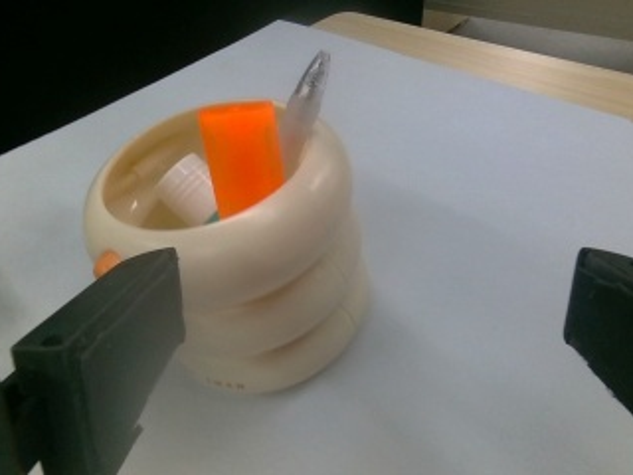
**Question:** Find the depth of the spot at pixel 101,58. Answer in centimeters. Answer in JSON.
**Answer:** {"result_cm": 68.9}

**Question:** What is the depth value of the white cap at 184,183, in centimeters? Answer in JSON.
**Answer:** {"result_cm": 18.3}

**Question:** Distance of the white cap at 184,183 relative to the spot at pixel 345,32, in centimeters? Answer in JSON.
**Answer:** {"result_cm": 40.9}

